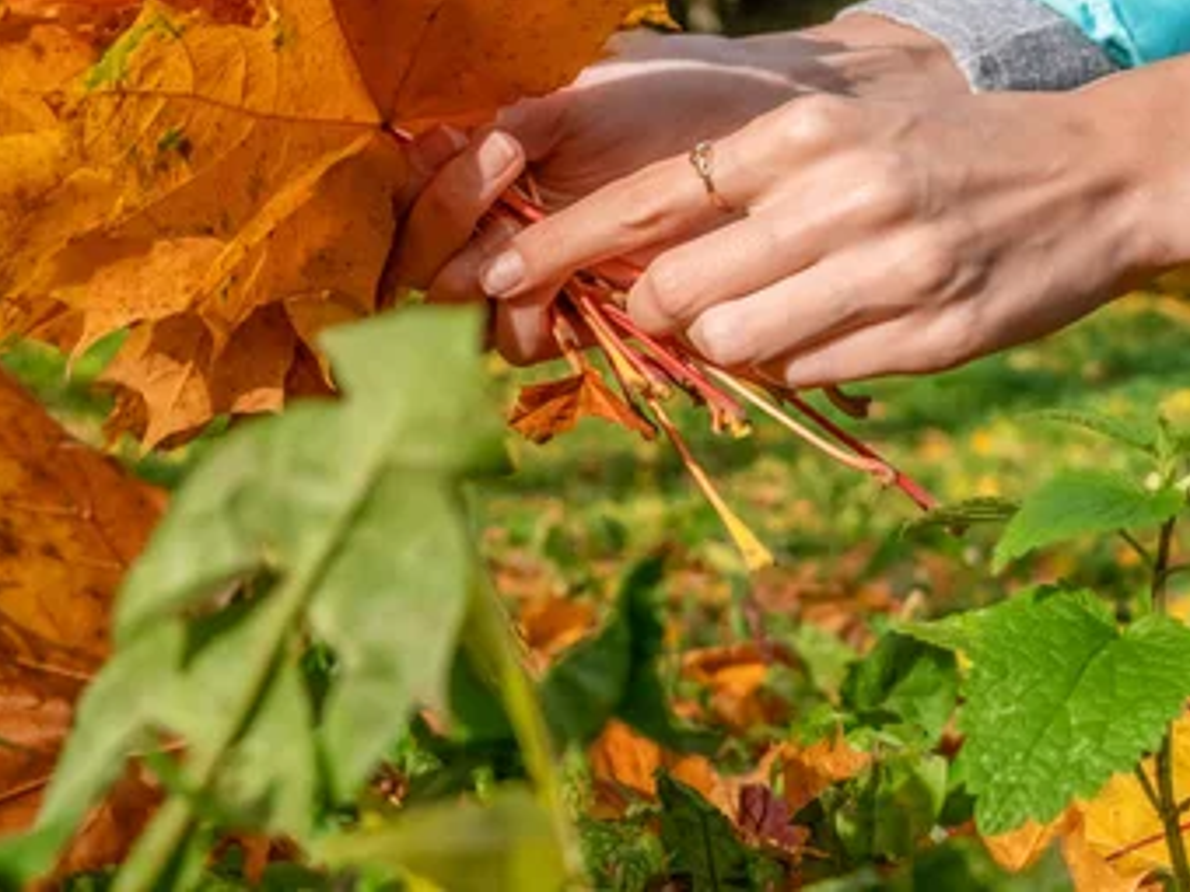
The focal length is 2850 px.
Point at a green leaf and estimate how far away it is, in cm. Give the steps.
Location: (299, 582)
Edge pixels: (131, 869), (474, 323)
Apparent size = sqrt((474 - 131)**2 + (869 - 323)**2) = 645 px
True size ~ 10.9 cm
Distance = focal length * true size / apparent size = 2850 * 10.9 / 645 = 48.2 cm
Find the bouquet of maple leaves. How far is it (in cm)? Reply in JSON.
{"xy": [264, 50], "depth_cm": 81.5}
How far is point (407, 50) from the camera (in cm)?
86.0
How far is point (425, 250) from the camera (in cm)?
91.2
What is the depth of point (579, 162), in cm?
106.2
